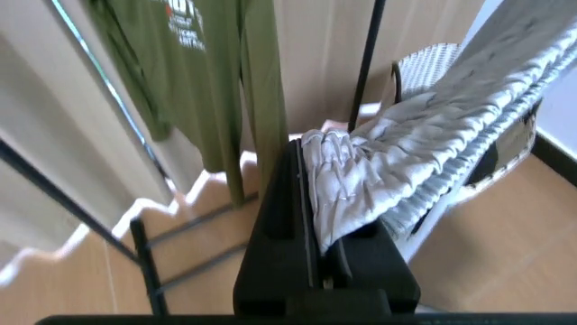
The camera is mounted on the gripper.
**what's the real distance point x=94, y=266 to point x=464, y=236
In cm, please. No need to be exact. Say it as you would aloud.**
One hundred twenty-five centimetres

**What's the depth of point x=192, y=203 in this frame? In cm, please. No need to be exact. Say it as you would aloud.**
One hundred thirteen centimetres

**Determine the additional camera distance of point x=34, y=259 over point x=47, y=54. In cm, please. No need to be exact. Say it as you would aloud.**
Forty centimetres

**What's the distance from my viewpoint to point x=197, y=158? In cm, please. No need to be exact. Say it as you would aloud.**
One hundred six centimetres

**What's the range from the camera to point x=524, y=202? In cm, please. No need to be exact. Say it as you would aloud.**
One hundred seven centimetres

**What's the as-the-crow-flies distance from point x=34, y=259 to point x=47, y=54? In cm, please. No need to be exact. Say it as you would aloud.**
Seventy-eight centimetres

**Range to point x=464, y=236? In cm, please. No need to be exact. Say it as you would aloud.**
Ninety-nine centimetres

